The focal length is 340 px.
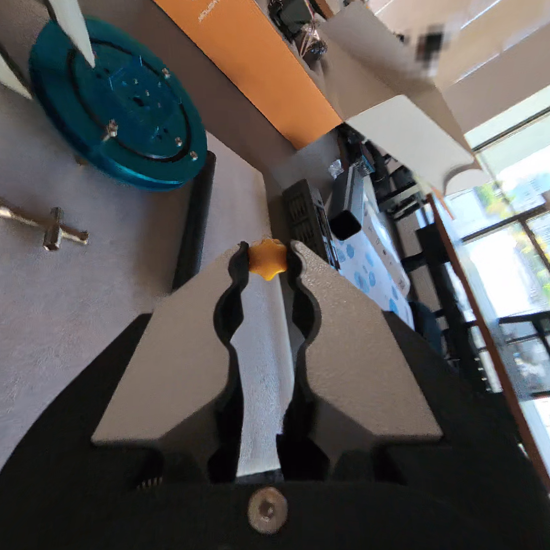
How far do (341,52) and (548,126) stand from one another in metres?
4.385

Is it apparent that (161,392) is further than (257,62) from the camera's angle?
No

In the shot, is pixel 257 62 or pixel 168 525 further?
pixel 257 62

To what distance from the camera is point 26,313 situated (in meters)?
0.160

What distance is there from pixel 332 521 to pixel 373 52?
0.894 metres

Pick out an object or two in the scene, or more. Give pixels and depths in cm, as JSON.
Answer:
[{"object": "orange fluted plastic screwdriver handle", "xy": [266, 259], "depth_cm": 13.4}]

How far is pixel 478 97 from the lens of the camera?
4202mm

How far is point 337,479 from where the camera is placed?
57mm

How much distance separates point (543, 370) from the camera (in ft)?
5.748

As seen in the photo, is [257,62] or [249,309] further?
[257,62]

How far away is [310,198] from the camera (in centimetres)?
41.3

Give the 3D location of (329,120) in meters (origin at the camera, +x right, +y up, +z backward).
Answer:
(0.082, 0.234, -0.511)

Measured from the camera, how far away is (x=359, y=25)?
698 mm

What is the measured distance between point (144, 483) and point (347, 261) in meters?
0.501

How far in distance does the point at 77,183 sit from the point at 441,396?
0.738 feet

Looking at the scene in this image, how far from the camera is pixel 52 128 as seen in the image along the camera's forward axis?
210 mm

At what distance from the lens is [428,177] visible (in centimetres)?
63.6

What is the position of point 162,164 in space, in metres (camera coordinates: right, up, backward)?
(-0.078, 0.077, -0.232)
